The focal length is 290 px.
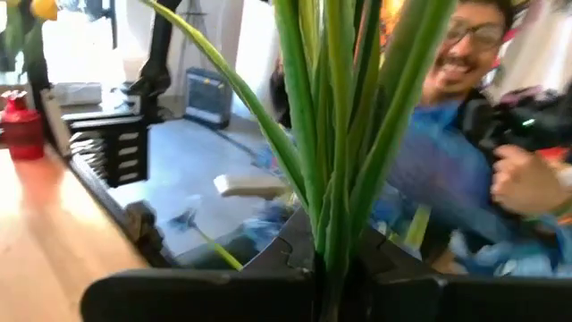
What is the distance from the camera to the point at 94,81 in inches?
110.20

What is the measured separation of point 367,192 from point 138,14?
3349 millimetres

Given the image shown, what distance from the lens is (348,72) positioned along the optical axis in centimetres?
6.6

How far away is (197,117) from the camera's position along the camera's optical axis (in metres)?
3.267

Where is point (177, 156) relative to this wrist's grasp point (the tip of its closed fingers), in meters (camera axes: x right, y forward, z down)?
(-0.969, 2.384, -0.086)

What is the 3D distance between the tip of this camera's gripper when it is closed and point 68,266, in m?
0.433

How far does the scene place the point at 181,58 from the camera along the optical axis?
10.174ft

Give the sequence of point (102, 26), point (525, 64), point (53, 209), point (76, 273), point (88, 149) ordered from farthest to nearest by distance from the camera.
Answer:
point (102, 26) > point (525, 64) > point (88, 149) > point (53, 209) > point (76, 273)

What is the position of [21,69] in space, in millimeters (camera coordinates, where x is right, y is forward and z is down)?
(-523, 563, -187)

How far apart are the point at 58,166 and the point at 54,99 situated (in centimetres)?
16.7

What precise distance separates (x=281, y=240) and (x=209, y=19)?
3.413m

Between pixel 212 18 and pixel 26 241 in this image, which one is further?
pixel 212 18

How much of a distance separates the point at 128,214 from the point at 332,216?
0.458 metres

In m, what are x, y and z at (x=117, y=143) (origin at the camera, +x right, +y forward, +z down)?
(-0.470, 0.789, -0.058)

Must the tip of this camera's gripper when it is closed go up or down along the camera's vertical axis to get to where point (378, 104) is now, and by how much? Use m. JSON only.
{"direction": "up", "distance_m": 0.034}

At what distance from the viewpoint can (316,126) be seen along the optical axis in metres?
0.071

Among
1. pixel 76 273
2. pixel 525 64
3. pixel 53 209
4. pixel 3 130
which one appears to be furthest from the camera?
pixel 525 64

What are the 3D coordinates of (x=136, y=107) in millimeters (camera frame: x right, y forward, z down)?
(-443, 837, -165)

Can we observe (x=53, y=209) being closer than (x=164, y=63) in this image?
Yes

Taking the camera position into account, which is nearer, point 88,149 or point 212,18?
point 88,149

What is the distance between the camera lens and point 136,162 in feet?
2.789

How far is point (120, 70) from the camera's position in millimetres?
2912

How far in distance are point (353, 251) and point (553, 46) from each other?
162.6 cm

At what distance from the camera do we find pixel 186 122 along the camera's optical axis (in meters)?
3.254

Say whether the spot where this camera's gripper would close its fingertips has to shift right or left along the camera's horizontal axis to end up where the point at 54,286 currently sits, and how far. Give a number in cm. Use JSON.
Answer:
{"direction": "left", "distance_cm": 30.4}

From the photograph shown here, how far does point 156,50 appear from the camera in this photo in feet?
2.502

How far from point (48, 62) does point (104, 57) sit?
2658 mm
